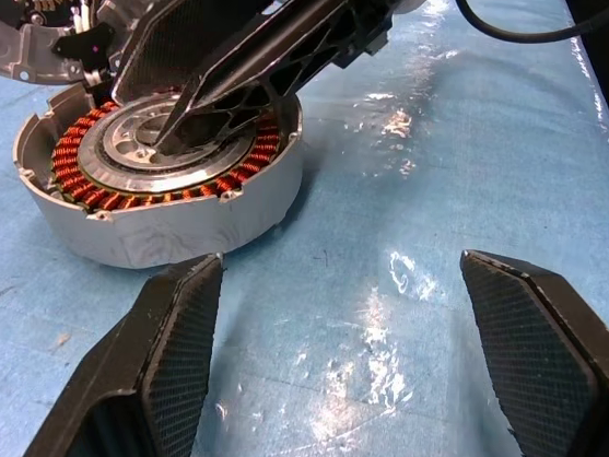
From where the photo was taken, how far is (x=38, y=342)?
12.7cm

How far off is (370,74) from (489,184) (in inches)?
4.07

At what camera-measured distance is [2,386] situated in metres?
0.12

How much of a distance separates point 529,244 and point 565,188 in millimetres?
40

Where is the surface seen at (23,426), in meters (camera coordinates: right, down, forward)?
(-0.072, 0.051, 0.109)

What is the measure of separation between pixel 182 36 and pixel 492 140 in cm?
14.3

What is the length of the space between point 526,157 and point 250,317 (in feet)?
0.47

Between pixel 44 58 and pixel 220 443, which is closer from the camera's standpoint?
pixel 220 443

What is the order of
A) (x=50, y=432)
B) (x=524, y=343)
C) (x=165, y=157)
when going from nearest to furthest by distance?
1. (x=50, y=432)
2. (x=524, y=343)
3. (x=165, y=157)

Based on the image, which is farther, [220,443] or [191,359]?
[220,443]

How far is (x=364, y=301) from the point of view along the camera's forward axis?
137 mm

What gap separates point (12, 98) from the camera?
0.761ft

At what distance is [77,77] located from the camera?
0.513 ft

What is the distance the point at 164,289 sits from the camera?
81mm

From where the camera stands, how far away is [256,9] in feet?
0.51

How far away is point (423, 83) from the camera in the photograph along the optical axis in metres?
0.24

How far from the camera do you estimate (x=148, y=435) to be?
0.204 feet

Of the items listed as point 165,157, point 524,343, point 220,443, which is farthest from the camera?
point 165,157

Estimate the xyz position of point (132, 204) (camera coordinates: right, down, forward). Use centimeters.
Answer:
(-5.1, -0.7, 12.8)

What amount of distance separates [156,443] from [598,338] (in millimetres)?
69

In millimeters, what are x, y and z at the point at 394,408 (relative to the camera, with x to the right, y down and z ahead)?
(24, 48, 113)

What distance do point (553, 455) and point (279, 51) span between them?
0.11m

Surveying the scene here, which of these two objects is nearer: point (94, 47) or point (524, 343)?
point (524, 343)
